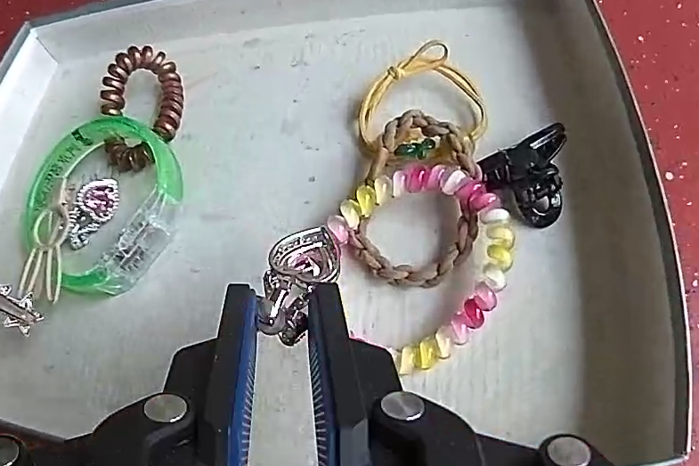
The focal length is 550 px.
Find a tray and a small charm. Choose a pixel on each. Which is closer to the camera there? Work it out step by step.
Tray: at (280, 53), depth ≈ 25.8 cm
Small charm: at (96, 201), depth ≈ 22.2 cm
Compare the depths: 22.2 < 25.8
Answer: small charm
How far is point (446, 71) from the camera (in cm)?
21.1
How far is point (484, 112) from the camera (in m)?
0.195
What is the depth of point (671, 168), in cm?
17.2
